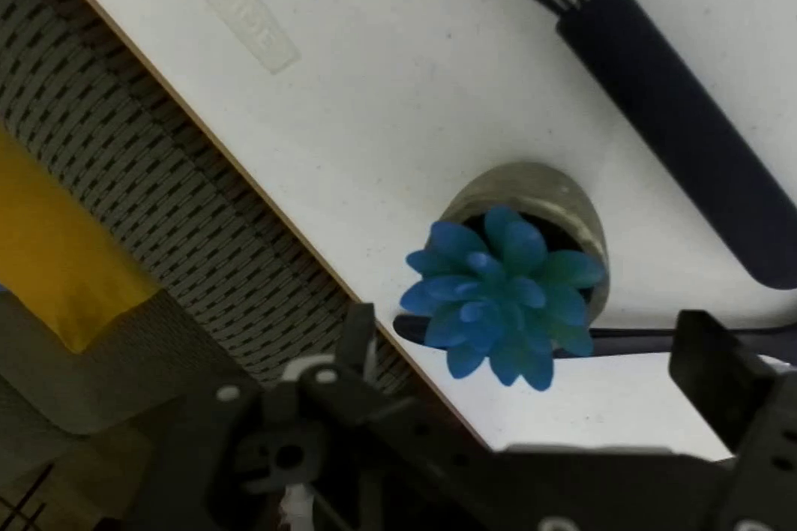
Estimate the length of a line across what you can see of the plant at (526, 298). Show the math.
Actual span ≈ 5.4 cm
Endpoints: (416, 282), (588, 308)
Apparent span = √((588 - 416)² + (308 - 282)²) = 174 px
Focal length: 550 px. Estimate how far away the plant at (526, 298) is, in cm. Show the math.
Distance = focal length × actual span / apparent span = 550 × 5.4 / 174 = 17.1 cm
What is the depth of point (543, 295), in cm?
16.1
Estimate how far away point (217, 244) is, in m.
0.369
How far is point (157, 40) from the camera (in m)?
0.231
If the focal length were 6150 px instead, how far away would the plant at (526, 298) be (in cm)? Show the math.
Distance = focal length × actual span / apparent span = 6150 × 5.4 / 174 = 190.9 cm
